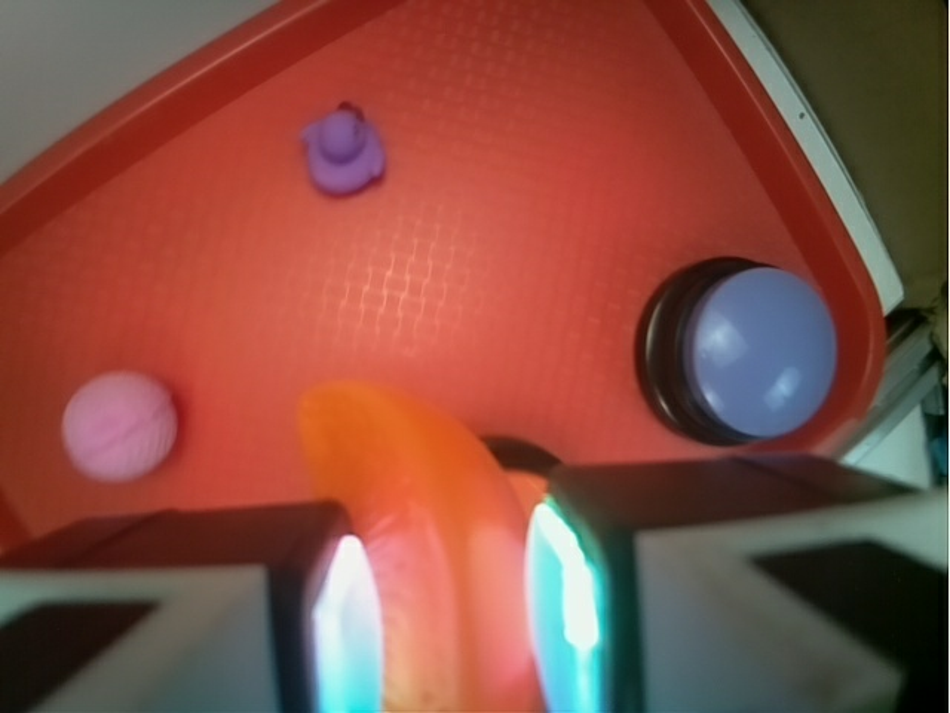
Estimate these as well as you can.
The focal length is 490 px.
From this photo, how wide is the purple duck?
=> About 33 mm, judging by the image.
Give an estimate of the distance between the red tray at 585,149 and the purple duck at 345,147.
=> Best guess: 112 mm.
